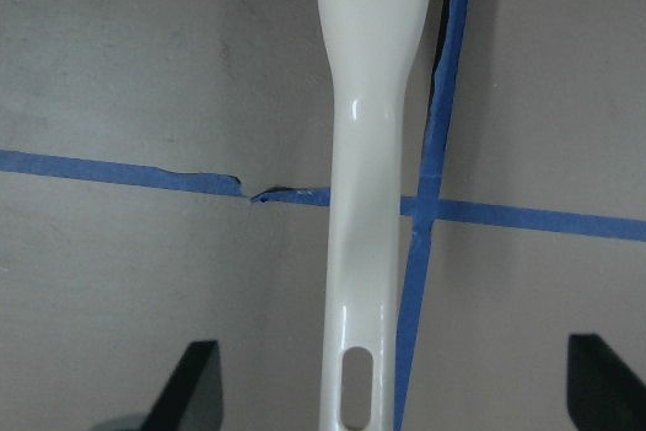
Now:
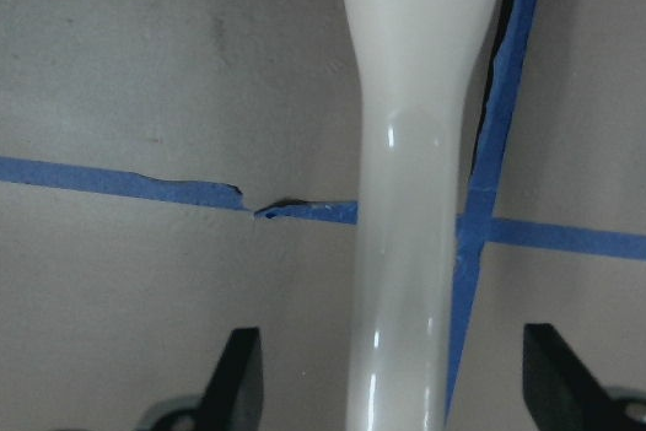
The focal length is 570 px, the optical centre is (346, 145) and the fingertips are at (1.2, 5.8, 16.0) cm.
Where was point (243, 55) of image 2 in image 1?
[244, 72]
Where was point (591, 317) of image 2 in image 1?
[521, 283]
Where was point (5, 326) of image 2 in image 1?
[36, 303]
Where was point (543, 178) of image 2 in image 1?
[476, 166]
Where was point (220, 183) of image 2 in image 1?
[223, 174]
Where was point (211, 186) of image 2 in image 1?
[216, 177]
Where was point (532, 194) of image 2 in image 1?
[468, 180]
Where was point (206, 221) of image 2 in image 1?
[211, 206]
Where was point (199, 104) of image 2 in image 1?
[209, 111]
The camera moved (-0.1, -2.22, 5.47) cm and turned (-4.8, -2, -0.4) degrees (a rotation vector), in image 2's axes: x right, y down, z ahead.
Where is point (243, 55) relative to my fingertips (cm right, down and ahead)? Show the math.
Match in image 1: (244, 72)
Lens distortion: small
With the camera's turn undone = (244, 72) rotated by (4.8, 2, 0.4) degrees = (264, 23)
Disparity in y = 23 - 55 = -32 px
Pixels from centre = 23 - 145 = -122 px
Depth = (focal length × move down - pixels from centre × move ahead) / disparity = (570 × (-2.22) - (-122) × 5.47) / (-32) = (-1265.4 - (-667.34)) / (-32) = -598.06 / (-32) = 18.7 cm
Right of the camera = (x - centre x) × depth / focal length = (243 - 346) × 18.7 / 570 = -3.4 cm
Down from the camera = (y - centre y) × depth / focal length = (55 - 145) × 18.7 / 570 = -3.0 cm
Offset = (right, down, depth) - fingertips = (-3.4, -3.0, 18.7) - (1.2, 5.8, 16.0) = (-4.6, -8.8, 2.7) cm
Is that point where the fingertips would close? no
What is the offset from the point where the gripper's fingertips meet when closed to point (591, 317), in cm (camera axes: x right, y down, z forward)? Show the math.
Match in image 1: (521, 283)
Lens distortion: small
With the camera's turn undone = (521, 283) rotated by (4.8, 2, 0.4) degrees = (539, 236)
Disparity in y = 236 - 317 = -81 px
Pixels from centre = 236 - 145 = 91 px
Depth = (focal length × move down - pixels from centre × move ahead) / disparity = (570 × (-2.22) - 91 × 5.47) / (-81) = (-1265.4 - 497.77) / (-81) = -1763.17 / (-81) = 21.8 cm
Right of the camera = (x - centre x) × depth / focal length = (591 - 346) × 21.8 / 570 = 9.4 cm
Down from the camera = (y - centre y) × depth / focal length = (317 - 145) × 21.8 / 570 = 6.6 cm
Offset = (right, down, depth) - fingertips = (9.4, 6.6, 21.8) - (1.2, 5.8, 16.0) = (8.2, 0.8, 5.8) cm
Is that point where the fingertips would close? no
